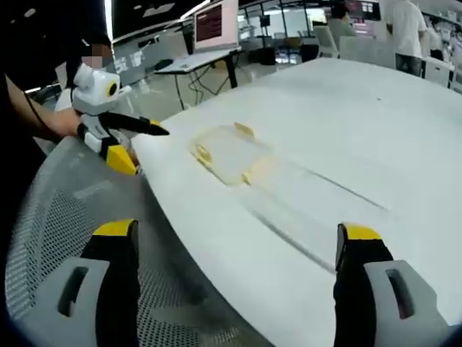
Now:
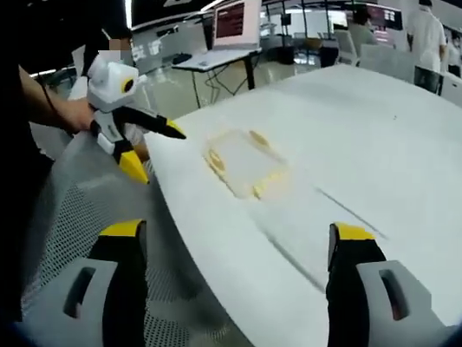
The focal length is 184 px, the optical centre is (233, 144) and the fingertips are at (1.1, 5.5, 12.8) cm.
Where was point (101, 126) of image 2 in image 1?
[88, 126]
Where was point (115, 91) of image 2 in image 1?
[100, 95]
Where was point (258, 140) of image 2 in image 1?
[243, 130]
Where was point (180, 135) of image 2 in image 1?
[164, 132]
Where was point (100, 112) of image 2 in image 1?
[86, 115]
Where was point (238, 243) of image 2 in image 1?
[232, 230]
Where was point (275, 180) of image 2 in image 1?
[264, 166]
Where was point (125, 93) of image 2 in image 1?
[109, 97]
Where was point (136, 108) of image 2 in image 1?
[120, 113]
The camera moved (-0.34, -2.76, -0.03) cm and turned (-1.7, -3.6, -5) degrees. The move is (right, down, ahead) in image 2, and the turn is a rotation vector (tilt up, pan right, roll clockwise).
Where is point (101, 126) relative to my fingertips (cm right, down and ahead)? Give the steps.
Same point in image 1: (88, 126)
Lens distortion: too large to triangulate
Depth by eye ≈ 21.2 cm
Right of the camera ≈ -18.7 cm
Down from the camera ≈ -2.6 cm
From the fingertips = (right, down, depth) - fingertips = (-18.7, -2.6, 21.2) - (1.1, 5.5, 12.8) = (-19.8, -8.1, 8.4) cm
Between the fingers? no
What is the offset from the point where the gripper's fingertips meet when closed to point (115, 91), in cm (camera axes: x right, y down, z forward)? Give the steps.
Same point in image 1: (100, 95)
Lens distortion: too large to triangulate
Depth by eye ≈ 22.0 cm
Right of the camera ≈ -17.1 cm
Down from the camera ≈ -7.7 cm
From the fingertips = (right, down, depth) - fingertips = (-17.1, -7.7, 22.0) - (1.1, 5.5, 12.8) = (-18.2, -13.2, 9.2) cm
Between the fingers? no
